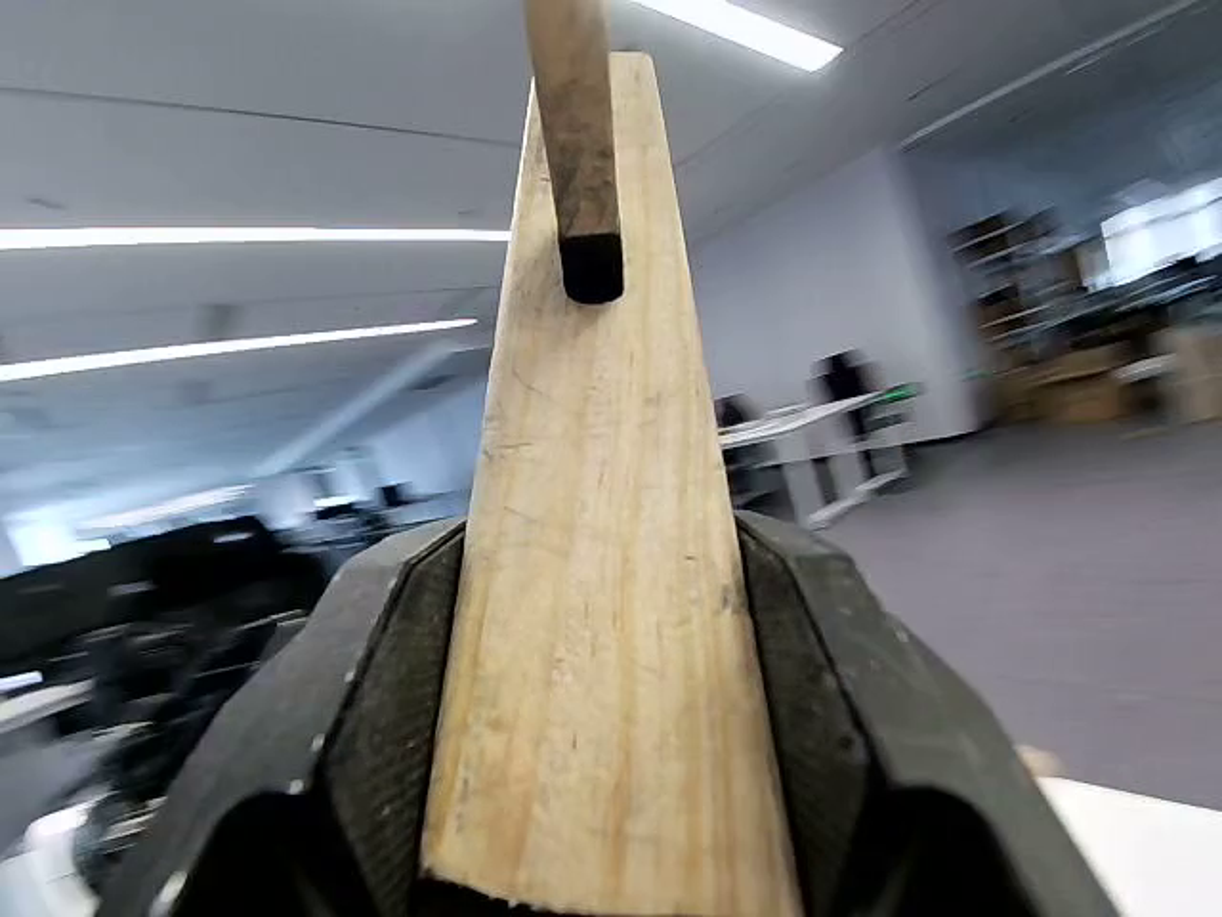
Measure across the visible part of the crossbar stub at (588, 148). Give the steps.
True size ≈ 1.2 cm
Edge pixels: (545, 154), (613, 145)
Size in pixels = √((613 − 545)² + (154 − 145)²) = 69 px
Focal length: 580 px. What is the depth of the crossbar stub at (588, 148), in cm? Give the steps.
Depth = focal length × true size ÷ size in pixels = 580 × 1.2 ÷ 69 = 10.1 cm
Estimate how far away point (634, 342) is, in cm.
10.4
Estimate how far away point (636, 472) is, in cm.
9.0
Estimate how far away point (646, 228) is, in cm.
12.1
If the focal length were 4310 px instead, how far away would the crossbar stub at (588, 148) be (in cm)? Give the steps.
Depth = focal length × true size ÷ size in pixels = 4310 × 1.2 ÷ 69 = 75.0 cm
